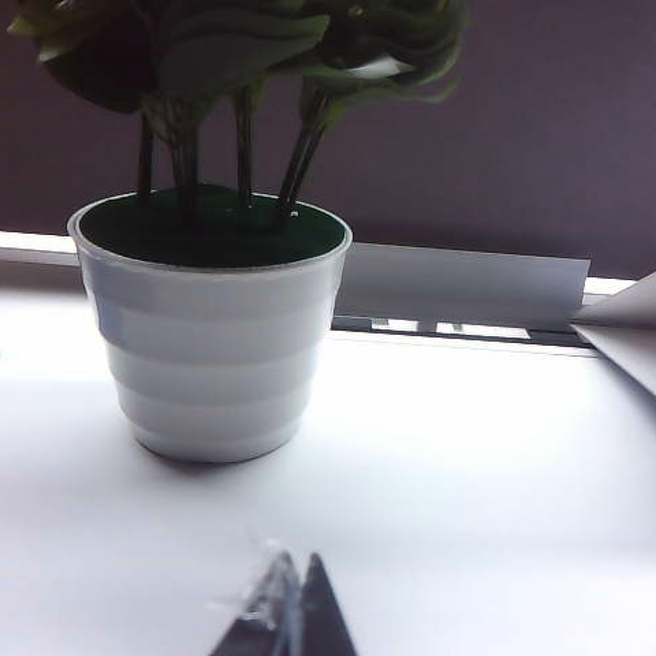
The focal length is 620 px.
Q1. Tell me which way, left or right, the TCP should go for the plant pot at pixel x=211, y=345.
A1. Left.

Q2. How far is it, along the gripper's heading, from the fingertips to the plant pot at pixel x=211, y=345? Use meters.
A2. Approx. 0.214 m.

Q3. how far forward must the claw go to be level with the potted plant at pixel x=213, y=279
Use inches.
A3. Approx. 8.3 in.

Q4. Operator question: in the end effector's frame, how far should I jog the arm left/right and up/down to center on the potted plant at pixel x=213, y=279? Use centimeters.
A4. 6.3 cm to the left, then 4.6 cm down.

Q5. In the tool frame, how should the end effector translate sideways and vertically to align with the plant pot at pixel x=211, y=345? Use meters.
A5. 0.069 m to the left, then 0.085 m down.

